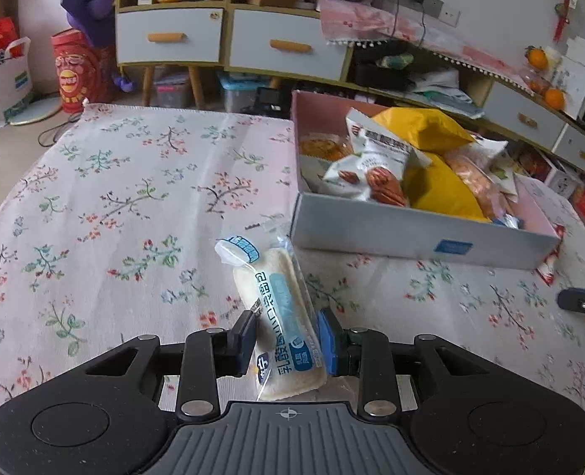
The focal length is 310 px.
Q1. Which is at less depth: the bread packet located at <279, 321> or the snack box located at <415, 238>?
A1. The bread packet

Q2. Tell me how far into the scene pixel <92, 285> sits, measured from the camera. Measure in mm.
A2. 170 mm

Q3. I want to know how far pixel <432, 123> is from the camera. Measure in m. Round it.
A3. 0.24 m

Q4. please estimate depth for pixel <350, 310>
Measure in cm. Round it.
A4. 19 cm

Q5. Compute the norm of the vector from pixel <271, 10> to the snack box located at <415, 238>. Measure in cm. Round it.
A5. 87 cm

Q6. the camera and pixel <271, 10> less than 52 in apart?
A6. Yes

